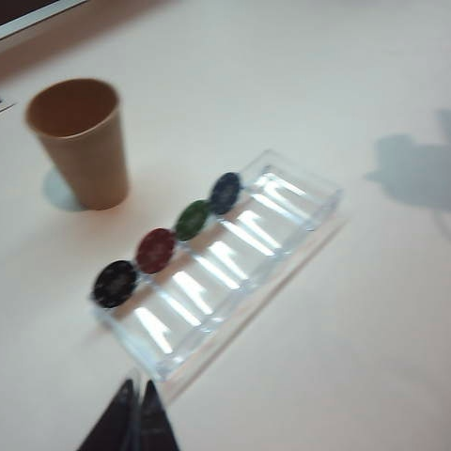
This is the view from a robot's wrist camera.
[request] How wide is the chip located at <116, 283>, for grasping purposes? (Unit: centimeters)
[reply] 3.7
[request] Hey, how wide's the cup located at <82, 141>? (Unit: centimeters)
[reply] 6.1
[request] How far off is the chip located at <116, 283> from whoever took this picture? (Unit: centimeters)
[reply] 30.3
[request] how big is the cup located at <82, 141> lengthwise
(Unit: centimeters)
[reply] 11.0
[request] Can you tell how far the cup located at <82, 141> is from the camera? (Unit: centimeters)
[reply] 30.9
